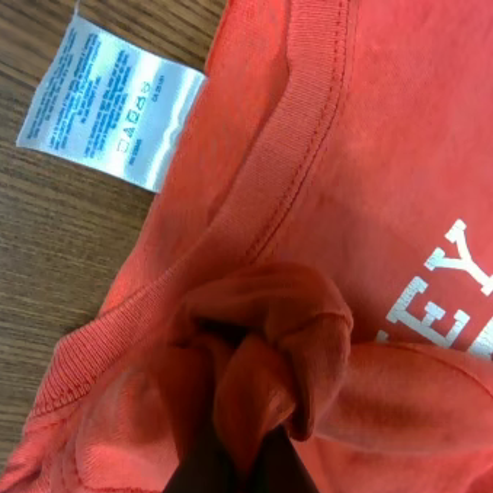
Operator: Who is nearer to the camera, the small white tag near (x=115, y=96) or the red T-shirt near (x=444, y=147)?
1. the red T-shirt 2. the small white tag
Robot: 2
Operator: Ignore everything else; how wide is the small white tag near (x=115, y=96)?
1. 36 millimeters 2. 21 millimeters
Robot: 1
